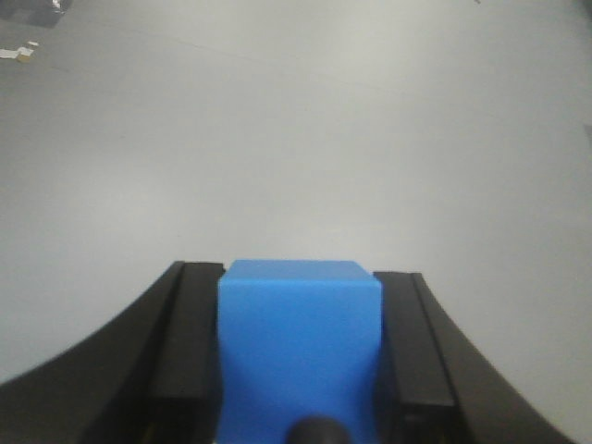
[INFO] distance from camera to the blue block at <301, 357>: 9cm.
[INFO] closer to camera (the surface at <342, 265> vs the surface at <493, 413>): The surface at <493, 413>.
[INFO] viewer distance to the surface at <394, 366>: 8cm.
